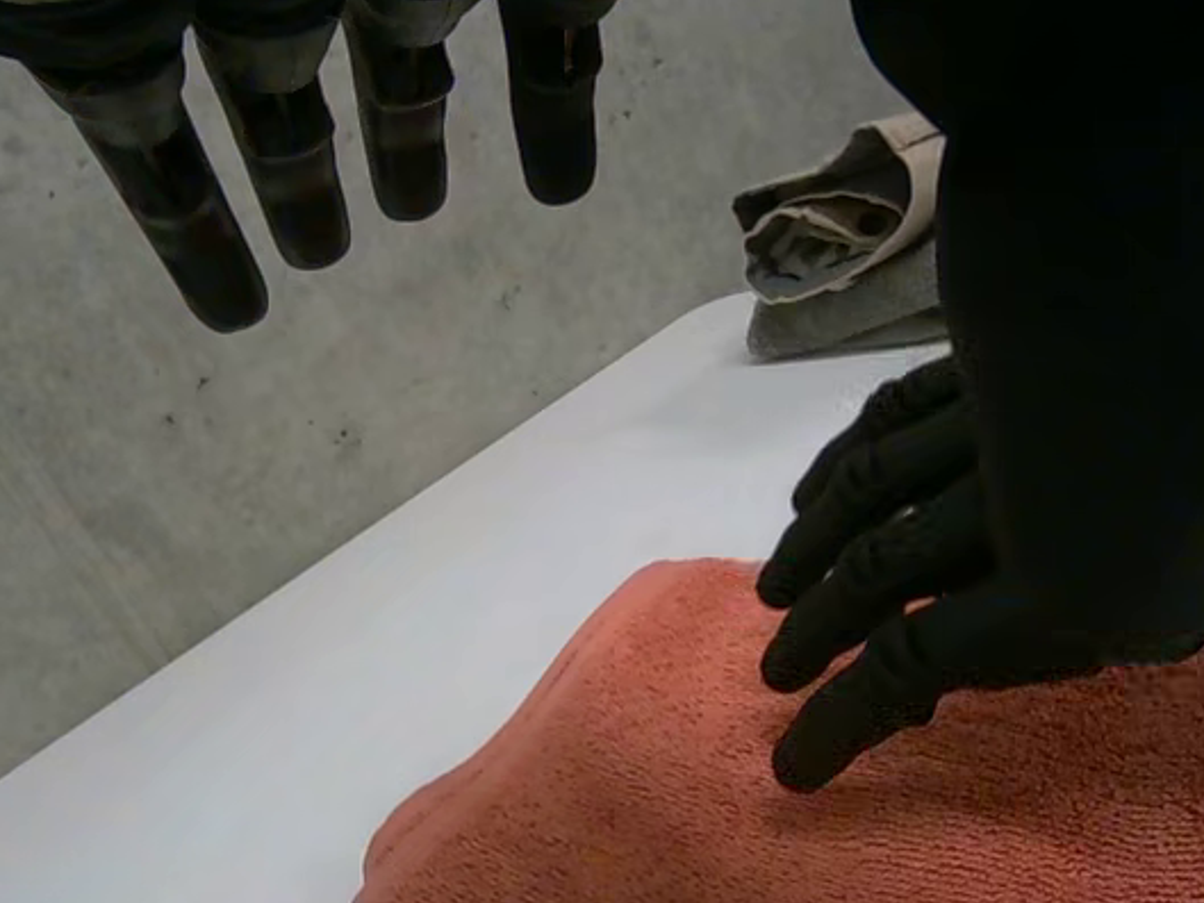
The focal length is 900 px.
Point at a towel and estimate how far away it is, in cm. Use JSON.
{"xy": [822, 226], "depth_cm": 59.5}
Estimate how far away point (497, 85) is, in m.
0.807
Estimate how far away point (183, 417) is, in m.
0.661
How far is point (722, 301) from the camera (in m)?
0.933
